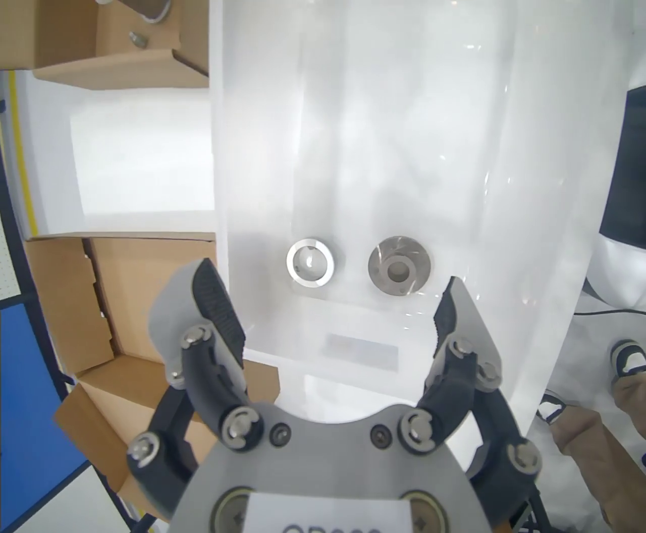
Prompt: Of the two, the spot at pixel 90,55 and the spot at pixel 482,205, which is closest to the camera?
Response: The spot at pixel 482,205.

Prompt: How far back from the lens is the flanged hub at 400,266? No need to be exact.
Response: 21 centimetres.

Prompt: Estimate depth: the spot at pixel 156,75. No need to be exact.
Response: 21 centimetres.

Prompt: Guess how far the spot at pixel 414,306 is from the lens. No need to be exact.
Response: 23 centimetres.

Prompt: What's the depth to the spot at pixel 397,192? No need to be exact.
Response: 21 centimetres.

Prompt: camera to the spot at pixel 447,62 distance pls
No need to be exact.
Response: 18 centimetres.

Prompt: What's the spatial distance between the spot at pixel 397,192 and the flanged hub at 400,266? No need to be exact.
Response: 7 centimetres.

